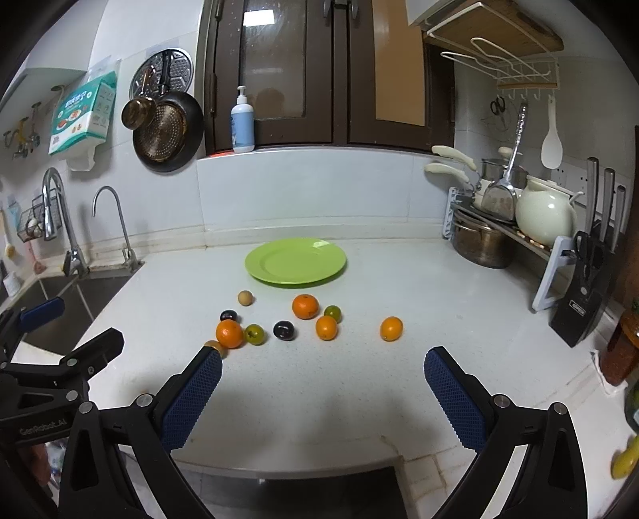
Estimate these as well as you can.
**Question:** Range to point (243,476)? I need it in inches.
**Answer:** 6.8 inches

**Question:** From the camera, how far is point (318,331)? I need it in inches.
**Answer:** 13.0 inches

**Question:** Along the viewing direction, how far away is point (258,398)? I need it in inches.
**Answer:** 9.8 inches

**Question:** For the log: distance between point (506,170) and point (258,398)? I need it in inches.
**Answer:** 26.2 inches

